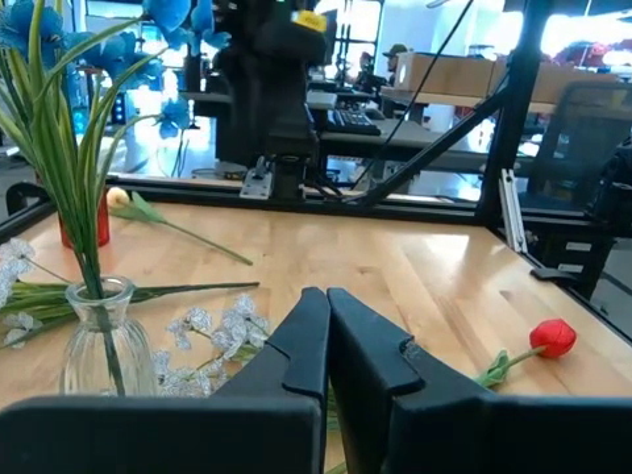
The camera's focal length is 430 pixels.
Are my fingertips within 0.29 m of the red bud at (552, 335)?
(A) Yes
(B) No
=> (B)
